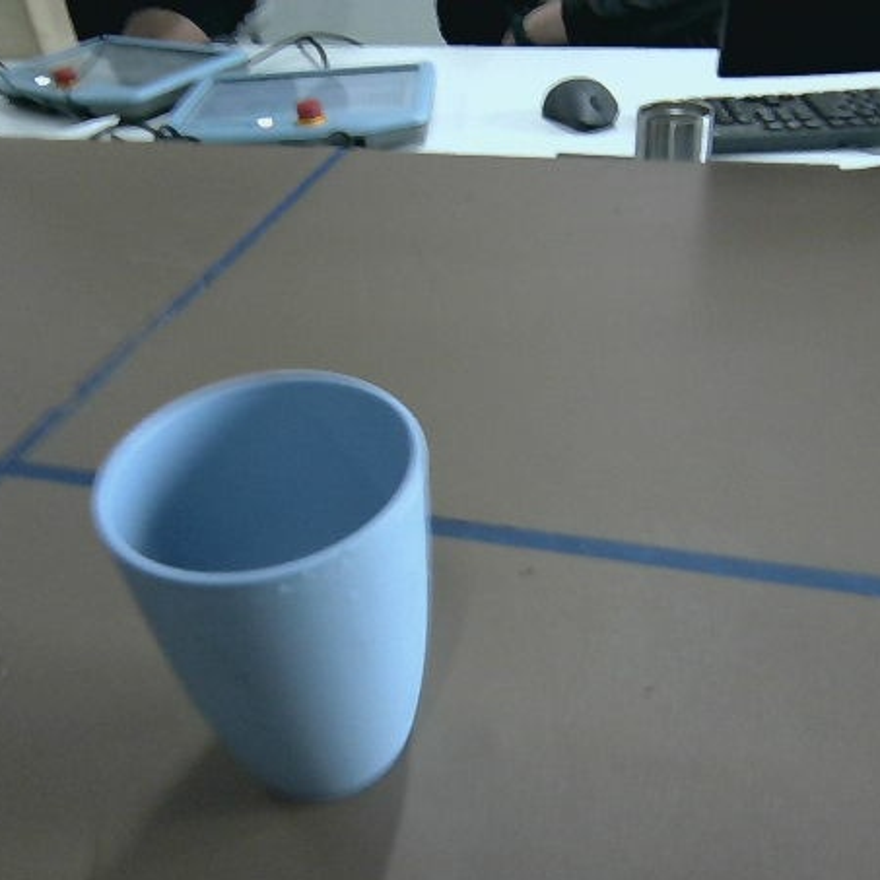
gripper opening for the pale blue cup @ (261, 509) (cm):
7.3
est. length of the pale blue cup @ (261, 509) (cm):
11.4
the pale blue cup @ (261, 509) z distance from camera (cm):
26.1
